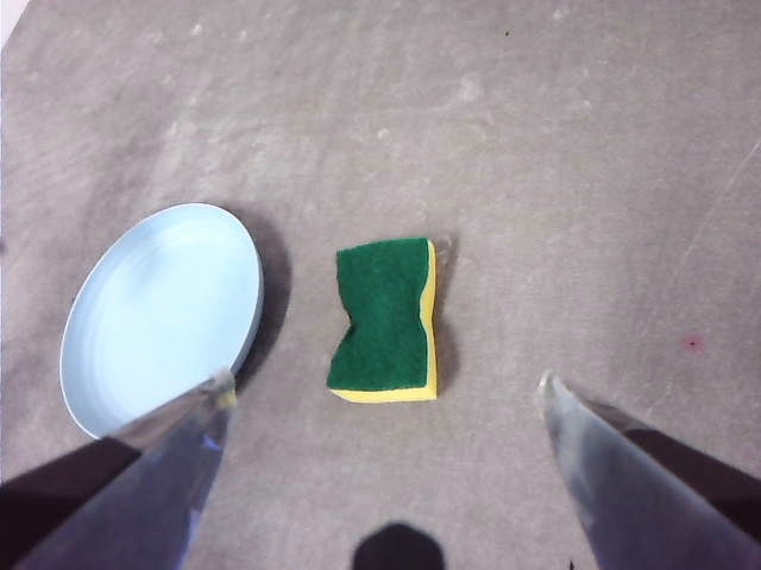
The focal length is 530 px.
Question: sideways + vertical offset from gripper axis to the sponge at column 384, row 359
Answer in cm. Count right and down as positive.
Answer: [-0.3, 8.8]

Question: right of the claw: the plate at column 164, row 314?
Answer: No

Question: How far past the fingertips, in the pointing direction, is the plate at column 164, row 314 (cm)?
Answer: 29.9

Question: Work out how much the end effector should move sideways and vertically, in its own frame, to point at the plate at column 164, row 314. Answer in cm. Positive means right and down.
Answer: [-18.9, 11.6]

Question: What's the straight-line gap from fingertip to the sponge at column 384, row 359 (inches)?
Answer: 7.6

